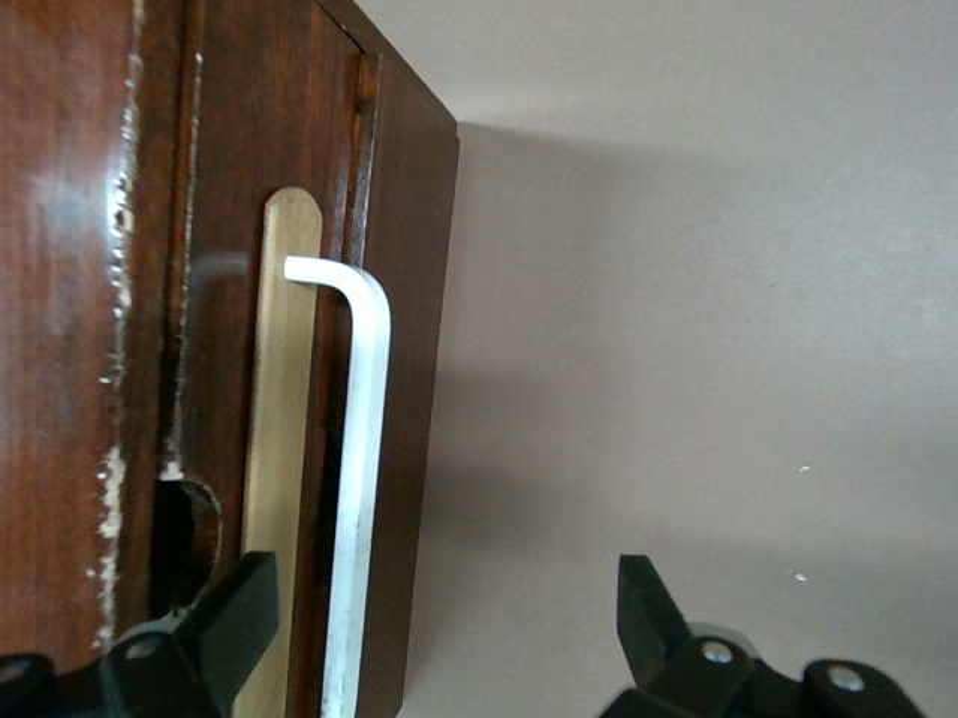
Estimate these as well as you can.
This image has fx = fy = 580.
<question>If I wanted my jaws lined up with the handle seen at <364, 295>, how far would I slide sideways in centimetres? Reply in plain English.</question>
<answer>For the fingers to line up with the handle seen at <364, 295>, the hand should shift 2.5 cm to the left.</answer>
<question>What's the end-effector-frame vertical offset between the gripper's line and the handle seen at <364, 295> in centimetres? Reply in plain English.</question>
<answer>In the eye-in-hand camera, the up/down gap between the gripper's aim and the handle seen at <364, 295> is 8.2 cm up.</answer>
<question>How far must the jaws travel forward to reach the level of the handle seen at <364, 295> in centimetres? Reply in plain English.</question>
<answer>The axial distance from the jaws to the handle seen at <364, 295> is 1.4 cm.</answer>
